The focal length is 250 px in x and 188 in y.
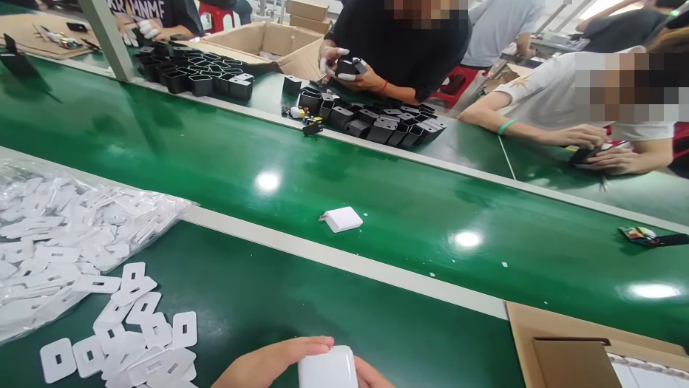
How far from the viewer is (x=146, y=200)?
33.0 cm

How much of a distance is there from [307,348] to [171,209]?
318 millimetres

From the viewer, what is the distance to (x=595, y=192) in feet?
2.906

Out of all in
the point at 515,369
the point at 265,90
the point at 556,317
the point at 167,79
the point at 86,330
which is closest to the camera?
the point at 86,330

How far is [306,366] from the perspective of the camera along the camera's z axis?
0.626 ft

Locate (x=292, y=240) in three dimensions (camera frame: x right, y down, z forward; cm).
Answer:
(-8.4, 10.0, 38.4)

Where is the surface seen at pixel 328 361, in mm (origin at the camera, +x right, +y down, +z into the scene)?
(-12, 193, 197)

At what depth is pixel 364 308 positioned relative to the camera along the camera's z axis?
348 millimetres

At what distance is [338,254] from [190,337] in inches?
9.90

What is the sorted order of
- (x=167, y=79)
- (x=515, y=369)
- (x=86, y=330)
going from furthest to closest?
(x=167, y=79) → (x=515, y=369) → (x=86, y=330)

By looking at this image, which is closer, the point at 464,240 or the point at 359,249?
the point at 359,249

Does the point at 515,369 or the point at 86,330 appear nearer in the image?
the point at 86,330

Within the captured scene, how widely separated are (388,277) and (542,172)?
2.822 feet

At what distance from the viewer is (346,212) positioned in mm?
448

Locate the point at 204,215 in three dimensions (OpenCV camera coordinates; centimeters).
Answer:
(-23.2, 4.6, 37.0)

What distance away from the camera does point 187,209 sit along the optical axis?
368 millimetres

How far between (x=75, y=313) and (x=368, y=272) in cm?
40.0

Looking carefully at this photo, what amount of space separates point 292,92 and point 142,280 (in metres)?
0.802

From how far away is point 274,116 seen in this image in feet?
2.302

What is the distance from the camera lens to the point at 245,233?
0.367 metres

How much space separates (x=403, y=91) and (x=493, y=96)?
0.304m

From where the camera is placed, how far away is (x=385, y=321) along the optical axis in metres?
0.346

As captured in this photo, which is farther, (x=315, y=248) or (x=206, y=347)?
(x=315, y=248)
